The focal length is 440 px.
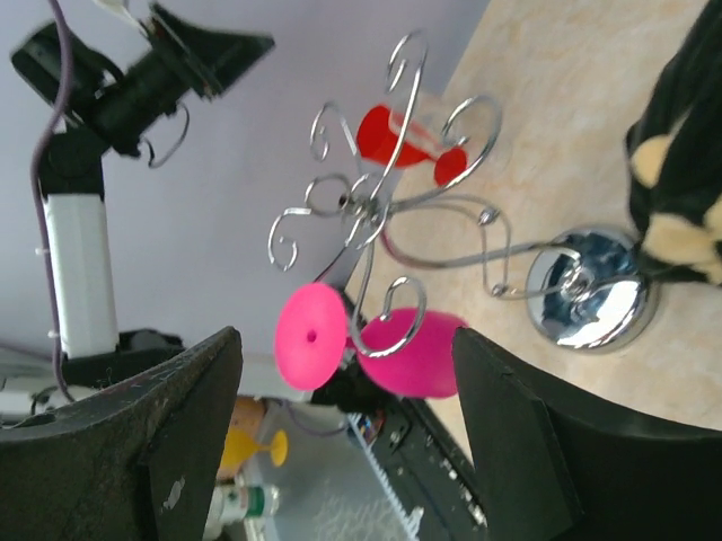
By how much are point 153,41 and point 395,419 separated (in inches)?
23.68

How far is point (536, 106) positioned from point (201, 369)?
0.643 m

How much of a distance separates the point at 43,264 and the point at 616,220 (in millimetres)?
854

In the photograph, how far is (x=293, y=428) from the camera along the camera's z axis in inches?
37.67

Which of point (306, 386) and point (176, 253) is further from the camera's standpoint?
point (176, 253)

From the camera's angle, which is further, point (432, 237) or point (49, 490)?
point (432, 237)

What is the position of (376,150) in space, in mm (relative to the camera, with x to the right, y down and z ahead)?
(22, -178, 635)

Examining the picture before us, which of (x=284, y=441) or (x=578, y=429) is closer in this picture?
(x=578, y=429)

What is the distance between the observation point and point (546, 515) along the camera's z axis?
79 mm

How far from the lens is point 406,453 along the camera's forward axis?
0.676m

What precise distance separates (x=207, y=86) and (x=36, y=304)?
55.9cm

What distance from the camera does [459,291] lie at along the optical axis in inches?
26.18

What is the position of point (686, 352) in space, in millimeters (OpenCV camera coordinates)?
(309, 74, 414)

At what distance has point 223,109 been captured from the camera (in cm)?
72.2

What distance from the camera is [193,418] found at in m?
0.101

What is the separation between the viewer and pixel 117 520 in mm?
70

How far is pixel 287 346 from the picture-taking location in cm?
31.9
